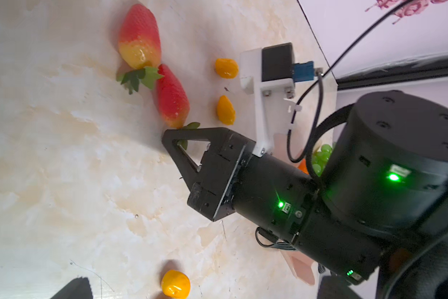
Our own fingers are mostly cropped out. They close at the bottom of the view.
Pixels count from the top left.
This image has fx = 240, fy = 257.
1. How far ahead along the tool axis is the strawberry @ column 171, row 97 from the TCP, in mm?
About 173 mm along the axis.
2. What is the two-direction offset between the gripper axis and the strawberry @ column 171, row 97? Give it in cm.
Shift 2.9 cm left and 2.9 cm up.
